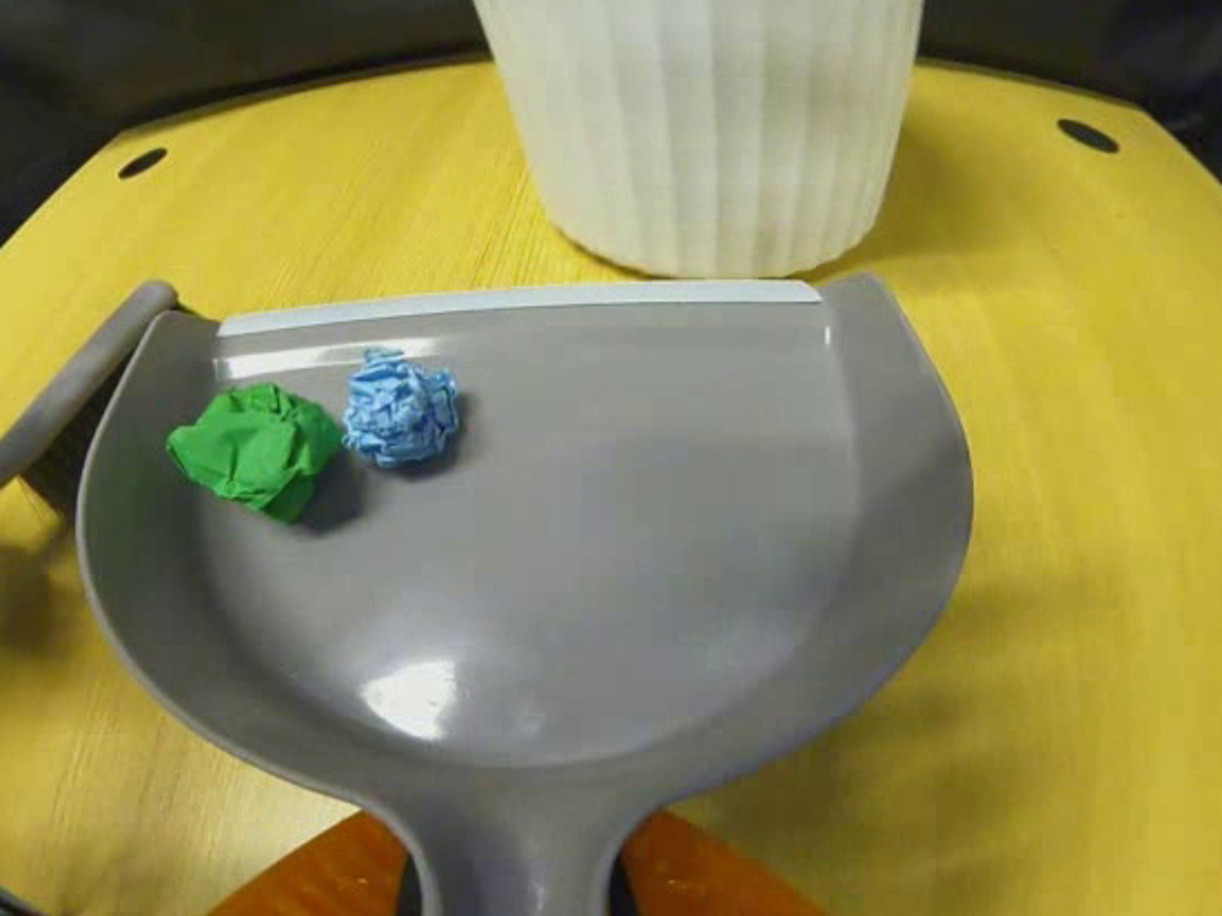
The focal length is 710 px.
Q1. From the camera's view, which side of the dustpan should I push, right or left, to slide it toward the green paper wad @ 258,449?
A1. Right.

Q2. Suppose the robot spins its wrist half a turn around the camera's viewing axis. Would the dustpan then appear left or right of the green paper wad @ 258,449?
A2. Left.

